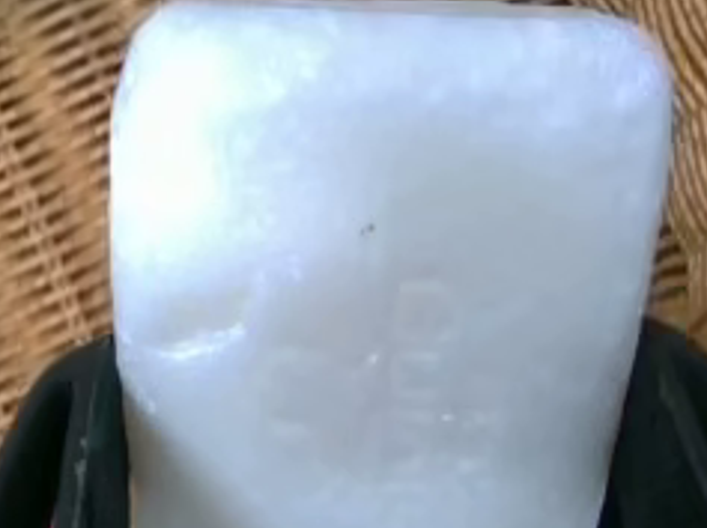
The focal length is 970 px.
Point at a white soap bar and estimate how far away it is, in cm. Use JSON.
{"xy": [395, 156], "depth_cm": 9.9}
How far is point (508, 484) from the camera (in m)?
0.115
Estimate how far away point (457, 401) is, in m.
0.110
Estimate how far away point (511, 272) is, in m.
0.104
